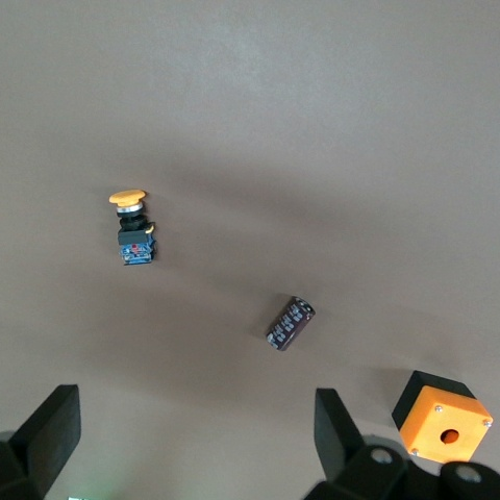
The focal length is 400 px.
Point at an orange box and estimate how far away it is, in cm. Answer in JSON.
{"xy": [442, 423], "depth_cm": 45.8}
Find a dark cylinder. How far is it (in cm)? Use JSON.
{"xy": [290, 323], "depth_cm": 47.2}
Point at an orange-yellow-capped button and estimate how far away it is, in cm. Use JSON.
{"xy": [132, 229], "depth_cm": 44.6}
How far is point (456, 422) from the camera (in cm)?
45.5
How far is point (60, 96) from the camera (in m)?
0.430
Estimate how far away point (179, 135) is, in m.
0.436
